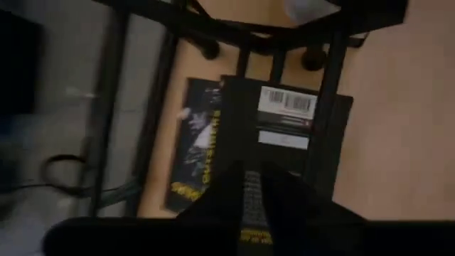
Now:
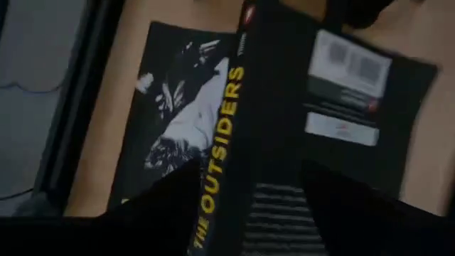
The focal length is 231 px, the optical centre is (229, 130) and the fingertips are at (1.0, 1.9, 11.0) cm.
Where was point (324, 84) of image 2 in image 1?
[269, 114]
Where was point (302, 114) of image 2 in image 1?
[255, 132]
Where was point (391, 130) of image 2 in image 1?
[323, 138]
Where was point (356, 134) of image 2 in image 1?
[294, 142]
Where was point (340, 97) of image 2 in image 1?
[281, 120]
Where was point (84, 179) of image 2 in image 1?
[153, 170]
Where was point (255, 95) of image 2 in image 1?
[228, 125]
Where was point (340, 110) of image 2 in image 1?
[281, 128]
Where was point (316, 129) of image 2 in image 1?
[265, 140]
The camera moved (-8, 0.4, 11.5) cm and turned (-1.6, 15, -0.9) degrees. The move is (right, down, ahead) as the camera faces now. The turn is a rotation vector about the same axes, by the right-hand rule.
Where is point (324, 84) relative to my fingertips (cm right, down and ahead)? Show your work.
Match in image 1: (269, 114)
Lens distortion: small
Without the rotation = (269, 114) rotated by (1.6, -15, 0.9) degrees = (208, 108)
Shift in x = 208 − 324 = -116 px
Pixels from centre = 208 − 229 = -21 px
Depth = (focal length × move right − pixels from centre × move ahead) / shift = (231 × (-8) − (-21) × 11.5) / (-116) = (-1848 − (-241.5)) / (-116) = -1606.5 / (-116) = 13.8 cm
Right of the camera = (x − centre x) × depth / focal length = (324 − 229) × 13.8 / 231 = 5.7 cm
Down from the camera = (y − centre y) × depth / focal length = (84 − 130) × 13.8 / 231 = -2.7 cm
Offset = (right, down, depth) − fingertips = (5.7, -2.7, 13.8) − (1.0, 1.9, 11.0) = (4.7, -4.6, 2.8) cm
Between the fingers? no
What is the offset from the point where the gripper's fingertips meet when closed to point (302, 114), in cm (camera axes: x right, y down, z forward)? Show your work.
Match in image 1: (255, 132)
Lens distortion: small
Without the rotation = (255, 132) rotated by (1.6, -15, 0.9) degrees = (194, 125)
Shift in x = 194 − 302 = -108 px
Pixels from centre = 194 − 229 = -35 px
Depth = (focal length × move right − pixels from centre × move ahead) / shift = (231 × (-8) − (-35) × 11.5) / (-108) = (-1848 − (-402.5)) / (-108) = -1445.5 / (-108) = 13.4 cm
Right of the camera = (x − centre x) × depth / focal length = (302 − 229) × 13.4 / 231 = 4.2 cm
Down from the camera = (y − centre y) × depth / focal length = (114 − 130) × 13.4 / 231 = -0.9 cm
Offset = (right, down, depth) − fingertips = (4.2, -0.9, 13.4) − (1.0, 1.9, 11.0) = (3.2, -2.8, 2.4) cm
Between the fingers? no
